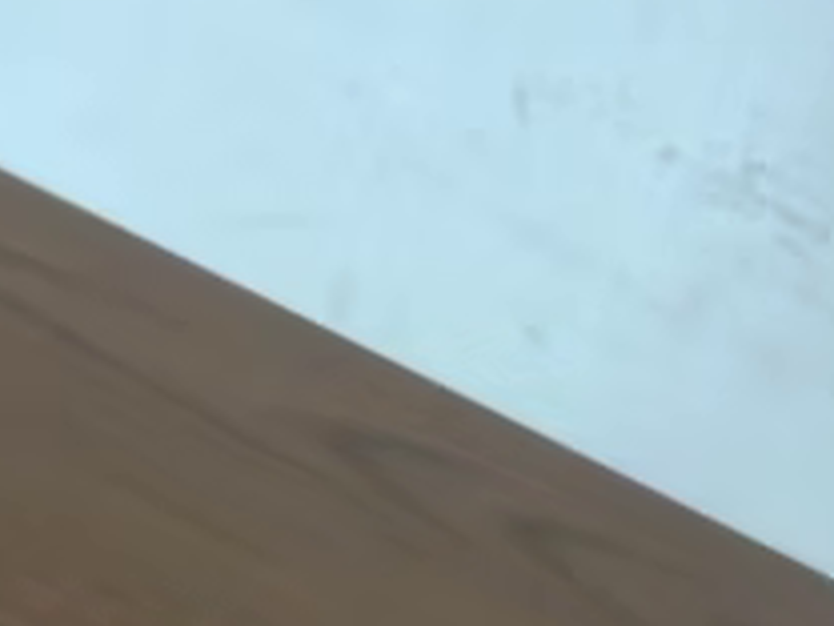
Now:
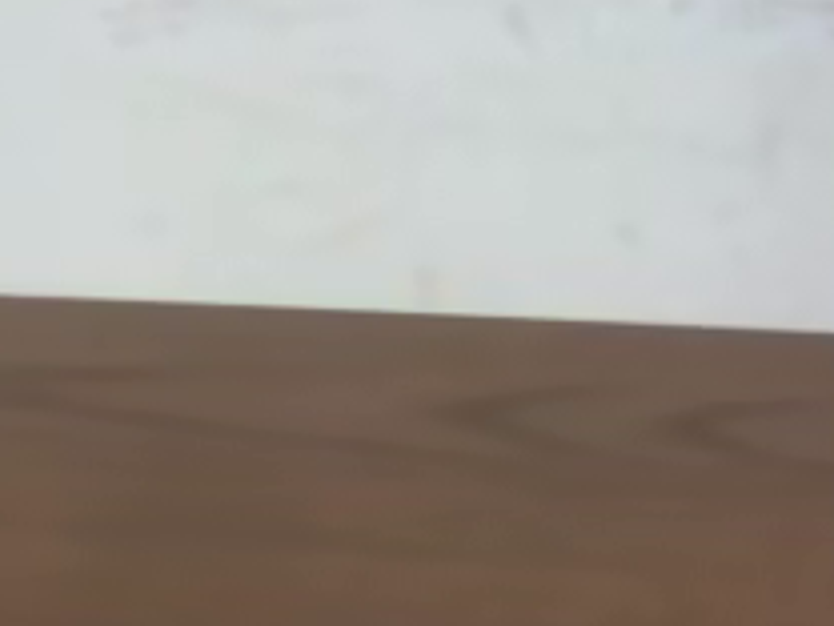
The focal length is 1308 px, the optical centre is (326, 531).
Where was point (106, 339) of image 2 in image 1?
[16, 221]
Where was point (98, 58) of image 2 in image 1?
out of view
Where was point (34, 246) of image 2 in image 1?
out of view
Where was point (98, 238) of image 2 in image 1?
[45, 121]
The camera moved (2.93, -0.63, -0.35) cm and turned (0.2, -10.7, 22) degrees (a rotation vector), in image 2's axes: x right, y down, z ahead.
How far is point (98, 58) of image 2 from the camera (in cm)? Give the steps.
Same point in image 1: out of view, so can't triangulate
Estimated depth: about 57.1 cm
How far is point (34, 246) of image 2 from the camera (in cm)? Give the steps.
Same point in image 1: out of view, so can't triangulate
Estimated depth: about 62.0 cm
